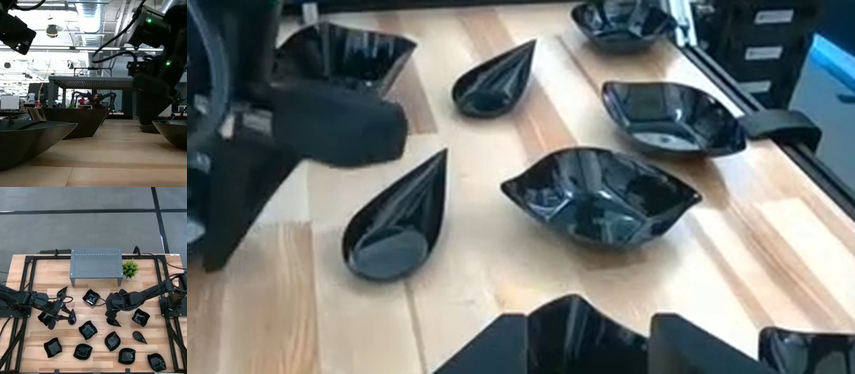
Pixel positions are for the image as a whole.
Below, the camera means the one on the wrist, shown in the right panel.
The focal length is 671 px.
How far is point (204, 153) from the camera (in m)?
0.27
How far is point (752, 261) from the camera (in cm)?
36.7
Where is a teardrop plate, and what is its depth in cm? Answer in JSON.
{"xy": [394, 214], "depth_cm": 35.6}
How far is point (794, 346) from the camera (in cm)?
29.2
